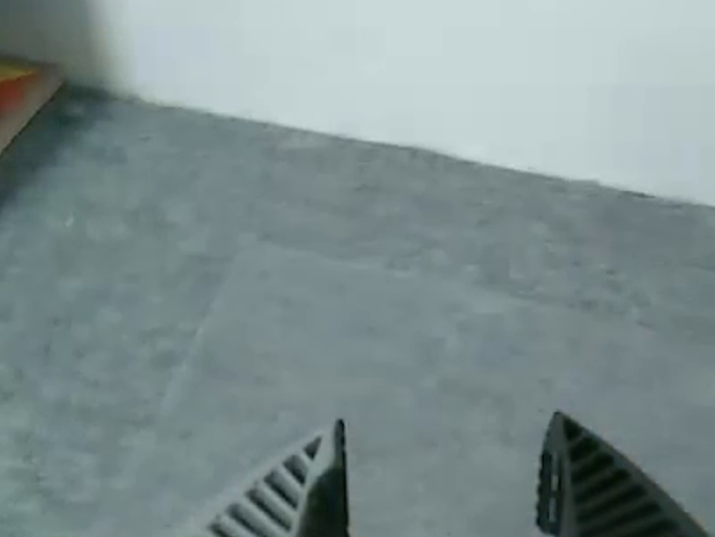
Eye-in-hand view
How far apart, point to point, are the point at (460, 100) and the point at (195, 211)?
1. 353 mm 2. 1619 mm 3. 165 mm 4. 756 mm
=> 3
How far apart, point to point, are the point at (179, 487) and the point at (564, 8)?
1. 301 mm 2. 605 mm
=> 1
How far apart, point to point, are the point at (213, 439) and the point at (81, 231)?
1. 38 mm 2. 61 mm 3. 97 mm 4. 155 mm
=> 4
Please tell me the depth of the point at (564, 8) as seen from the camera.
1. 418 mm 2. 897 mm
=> 1
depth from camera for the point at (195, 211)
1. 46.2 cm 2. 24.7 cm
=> 1
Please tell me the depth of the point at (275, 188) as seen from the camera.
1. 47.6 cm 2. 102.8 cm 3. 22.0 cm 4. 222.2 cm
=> 1
